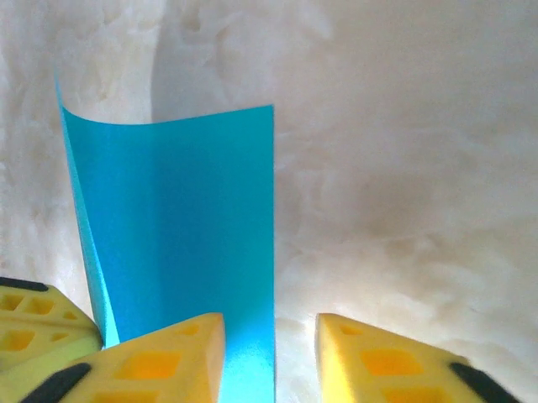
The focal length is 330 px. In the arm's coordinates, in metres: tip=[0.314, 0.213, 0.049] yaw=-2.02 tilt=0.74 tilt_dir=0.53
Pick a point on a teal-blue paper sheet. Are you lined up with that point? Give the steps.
Teal-blue paper sheet: at (174, 203)
Where the gripper would land if lowered straight down: (333, 293)
Error right in the image ≈ -0.087 m
Error up in the image ≈ 0.031 m
Image right, in the arm's axes = (cos(yaw), sin(yaw)) = (cos(-2.02), sin(-2.02)) = (-0.434, -0.901)
Image up, in the arm's axes = (-sin(yaw), cos(yaw)) = (0.901, -0.434)
Move = error right · image right + error up · image up = -0.087 · (-0.434, -0.901) + 0.031 · (0.901, -0.434) = (0.066, 0.065) m
Target = tip + move = (0.314, 0.213) + (0.066, 0.065) = (0.380, 0.278) m
Distance to move = √(0.066² + 0.065²) = 0.093 m
Lined up (within 0.02 m)? 0.093 ≥ 0.02, so no
